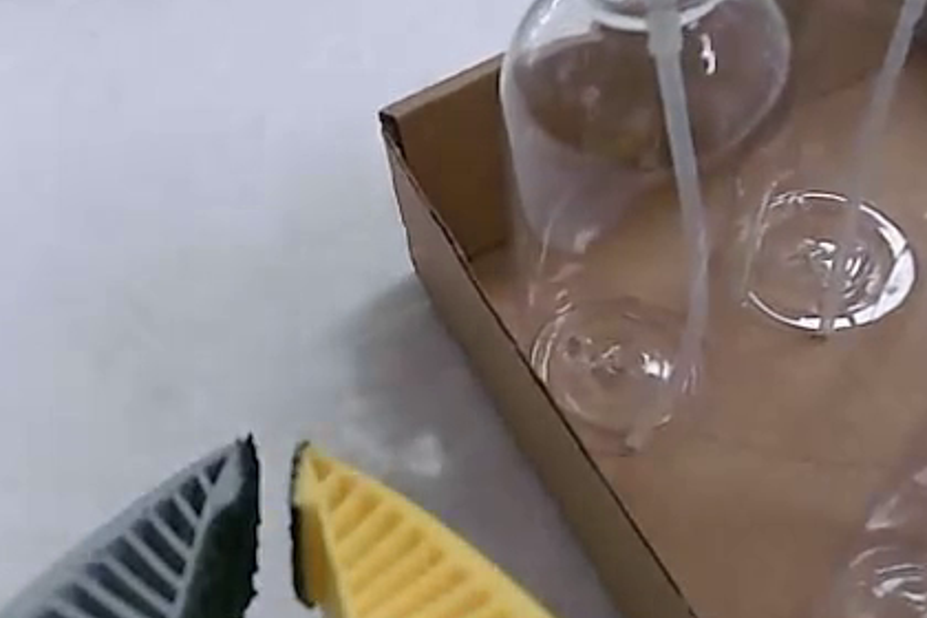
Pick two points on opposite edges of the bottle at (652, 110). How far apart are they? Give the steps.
Physical size ≈ 3.8 cm
Edge pixels: (502, 84), (762, 130)
Size in the image = √((762 − 502)² + (130 − 84)²) = 264 px
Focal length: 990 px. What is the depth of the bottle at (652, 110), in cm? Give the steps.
Distance from the camera = focal length × physical size ÷ size in the image = 990 × 3.8 ÷ 264 = 14.2 cm
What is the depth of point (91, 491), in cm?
22.2
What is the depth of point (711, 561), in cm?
19.5
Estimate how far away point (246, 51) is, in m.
0.305
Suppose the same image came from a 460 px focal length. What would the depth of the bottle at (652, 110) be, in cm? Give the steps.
Distance from the camera = focal length × physical size ÷ size in the image = 460 × 3.8 ÷ 264 = 6.6 cm
